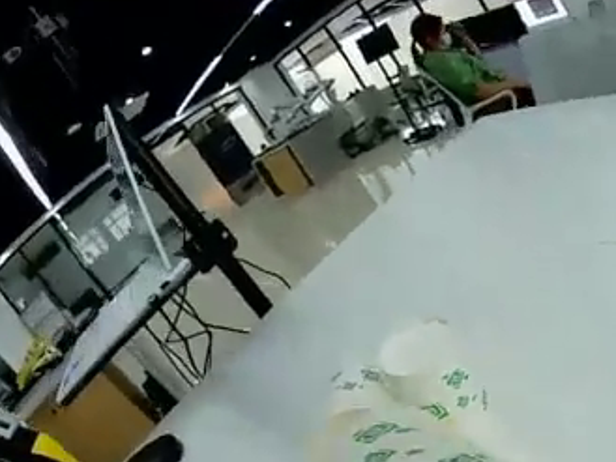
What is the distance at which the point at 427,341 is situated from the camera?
0.239 m

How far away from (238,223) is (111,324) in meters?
5.404

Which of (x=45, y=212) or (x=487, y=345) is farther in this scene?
(x=45, y=212)

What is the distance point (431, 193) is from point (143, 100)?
5341mm

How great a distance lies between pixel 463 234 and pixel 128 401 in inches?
70.84

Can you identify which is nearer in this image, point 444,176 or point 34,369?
point 444,176

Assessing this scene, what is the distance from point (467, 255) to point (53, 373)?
192.1cm

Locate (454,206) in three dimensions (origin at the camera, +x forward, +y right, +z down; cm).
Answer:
(59.6, 22.9, -4.5)

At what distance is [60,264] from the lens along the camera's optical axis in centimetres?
502.9

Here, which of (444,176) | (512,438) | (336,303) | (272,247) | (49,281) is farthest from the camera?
(49,281)

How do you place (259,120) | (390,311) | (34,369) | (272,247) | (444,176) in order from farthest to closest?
1. (259,120)
2. (272,247)
3. (34,369)
4. (444,176)
5. (390,311)

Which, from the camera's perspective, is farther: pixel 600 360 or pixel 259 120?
pixel 259 120

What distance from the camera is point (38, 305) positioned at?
4.761 meters

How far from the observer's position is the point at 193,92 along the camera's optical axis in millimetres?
5993

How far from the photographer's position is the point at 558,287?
31.6 centimetres

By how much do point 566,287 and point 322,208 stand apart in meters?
3.814

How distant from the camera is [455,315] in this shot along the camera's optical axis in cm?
37.0

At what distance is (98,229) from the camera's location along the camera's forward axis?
5.264 meters

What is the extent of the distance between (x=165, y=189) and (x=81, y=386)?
0.342 meters

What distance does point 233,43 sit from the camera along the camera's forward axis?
5221mm

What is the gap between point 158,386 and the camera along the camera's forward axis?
1991 millimetres

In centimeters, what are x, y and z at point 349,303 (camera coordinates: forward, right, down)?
(50.9, 5.4, 9.6)

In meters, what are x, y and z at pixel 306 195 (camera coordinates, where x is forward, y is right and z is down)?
(5.074, -0.025, -0.461)
